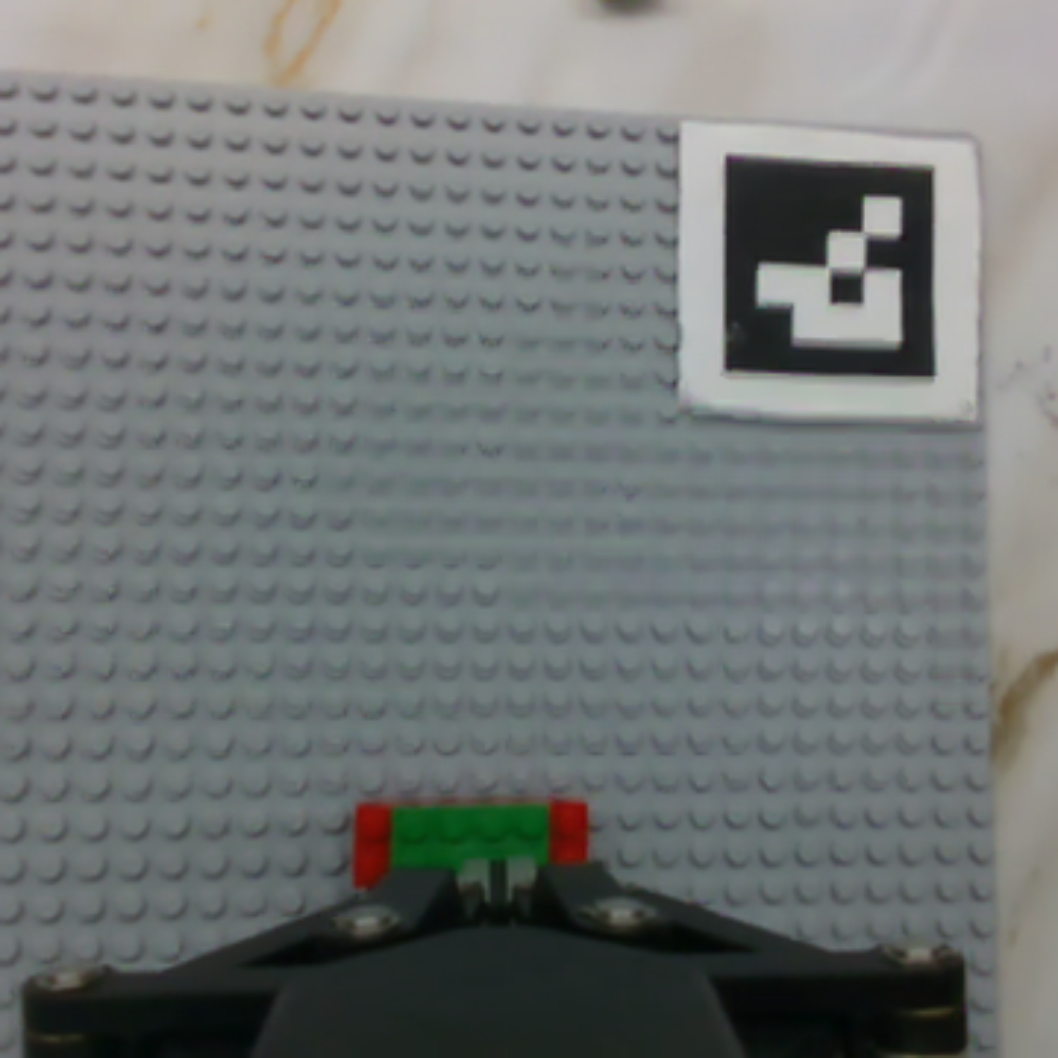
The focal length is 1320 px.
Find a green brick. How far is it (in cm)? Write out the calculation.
Position in the image: (445, 836)
Opposite edges: (391, 838), (547, 835)
Size in pixels = √((547 - 391)² + (838 - 835)²) = 156 px
Actual size ≈ 3.2 cm
Depth = focal length · actual size / size in pixels = 1320 · 3.2 / 156 = 27.1 cm
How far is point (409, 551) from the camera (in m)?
0.28
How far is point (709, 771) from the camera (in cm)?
29.0
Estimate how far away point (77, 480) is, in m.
0.28
